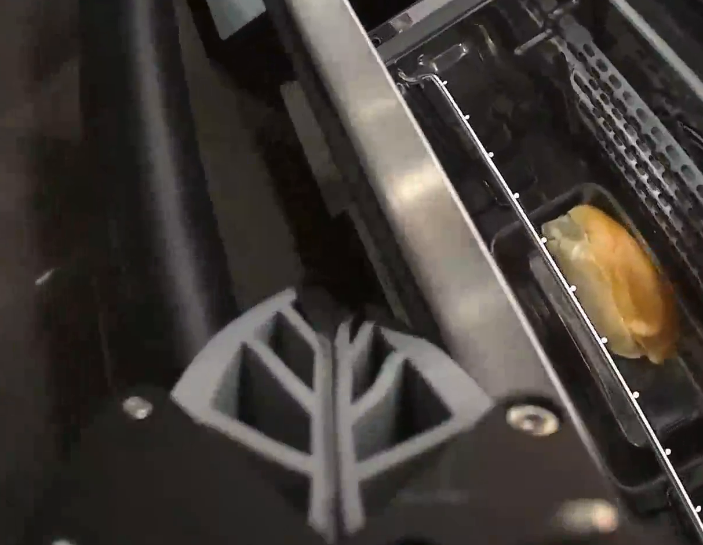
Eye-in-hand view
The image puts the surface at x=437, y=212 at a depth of 11.2cm.
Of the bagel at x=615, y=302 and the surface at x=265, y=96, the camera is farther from the surface at x=265, y=96.
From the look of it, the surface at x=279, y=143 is 35.9cm from the camera.
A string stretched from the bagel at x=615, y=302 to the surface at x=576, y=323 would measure 3.1cm.
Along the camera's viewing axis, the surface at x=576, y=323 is 26.8cm out.
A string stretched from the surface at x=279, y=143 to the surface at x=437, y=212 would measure 26.5cm.
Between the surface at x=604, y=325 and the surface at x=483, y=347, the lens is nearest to the surface at x=483, y=347.
